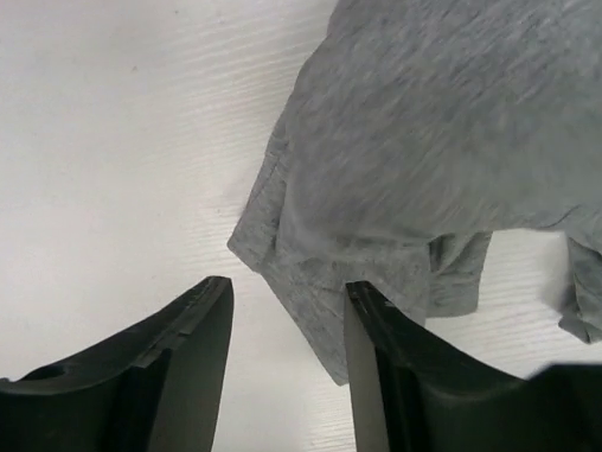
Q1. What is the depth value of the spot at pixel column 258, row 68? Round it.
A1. ~20 centimeters

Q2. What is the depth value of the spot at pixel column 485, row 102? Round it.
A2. ~18 centimeters

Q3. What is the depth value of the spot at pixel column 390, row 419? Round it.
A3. ~8 centimeters

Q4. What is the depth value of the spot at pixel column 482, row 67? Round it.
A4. ~18 centimeters

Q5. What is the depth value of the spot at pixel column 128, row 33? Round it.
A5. ~20 centimeters

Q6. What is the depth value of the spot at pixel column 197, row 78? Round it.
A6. ~21 centimeters

